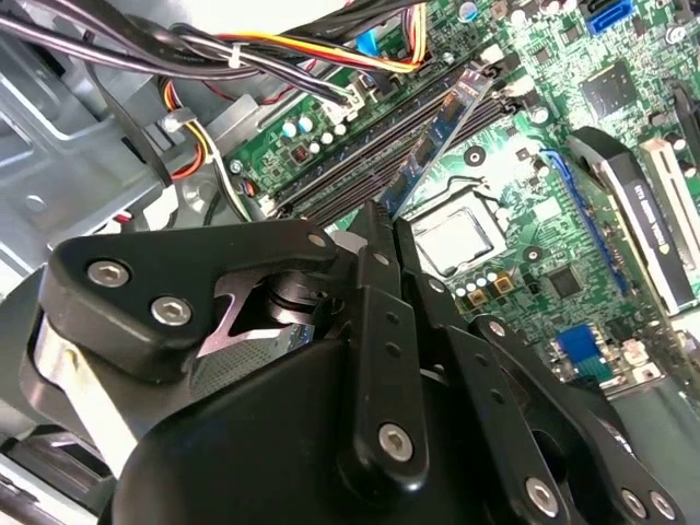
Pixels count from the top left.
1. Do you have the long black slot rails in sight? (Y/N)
Y
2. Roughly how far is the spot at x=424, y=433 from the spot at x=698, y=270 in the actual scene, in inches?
10.5
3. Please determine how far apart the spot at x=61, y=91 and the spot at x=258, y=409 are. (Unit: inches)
10.3
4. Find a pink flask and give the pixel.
not in the image
